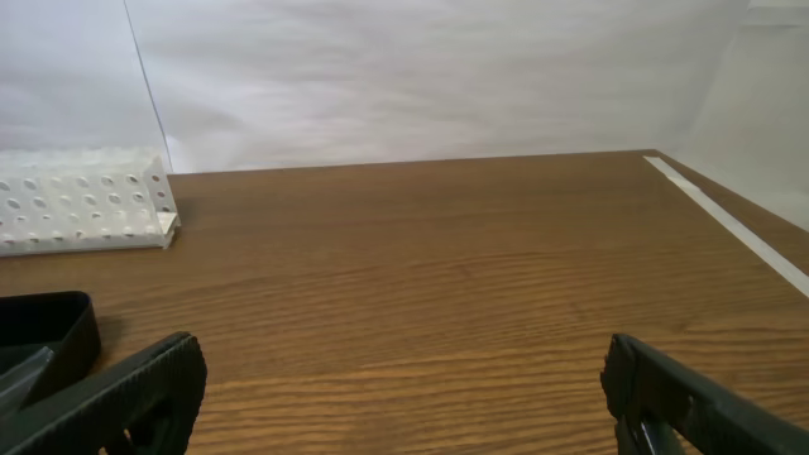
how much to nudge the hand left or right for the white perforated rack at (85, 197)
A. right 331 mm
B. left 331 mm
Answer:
B. left 331 mm
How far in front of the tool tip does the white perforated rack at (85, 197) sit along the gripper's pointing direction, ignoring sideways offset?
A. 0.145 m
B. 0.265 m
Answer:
B. 0.265 m
